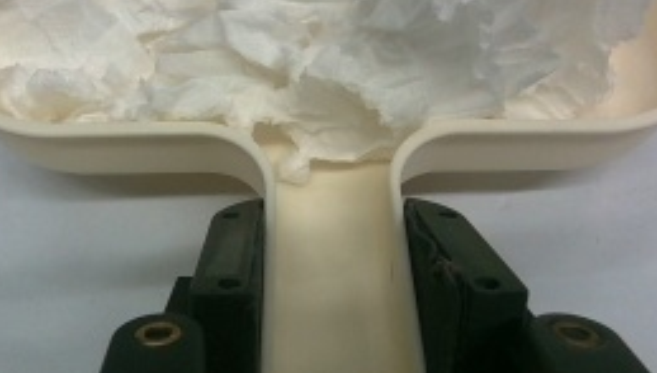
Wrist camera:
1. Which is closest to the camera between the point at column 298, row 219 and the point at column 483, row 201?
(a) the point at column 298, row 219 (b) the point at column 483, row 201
(a)
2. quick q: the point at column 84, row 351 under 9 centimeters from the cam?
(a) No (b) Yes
(a)
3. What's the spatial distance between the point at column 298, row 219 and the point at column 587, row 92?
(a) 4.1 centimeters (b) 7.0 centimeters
(b)
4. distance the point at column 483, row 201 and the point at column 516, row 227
1.0 centimeters
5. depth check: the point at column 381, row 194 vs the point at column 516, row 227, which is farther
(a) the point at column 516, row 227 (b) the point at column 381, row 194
(a)
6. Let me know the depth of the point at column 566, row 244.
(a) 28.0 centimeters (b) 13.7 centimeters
(b)
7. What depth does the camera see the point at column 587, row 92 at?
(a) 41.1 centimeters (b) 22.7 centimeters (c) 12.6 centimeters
(c)
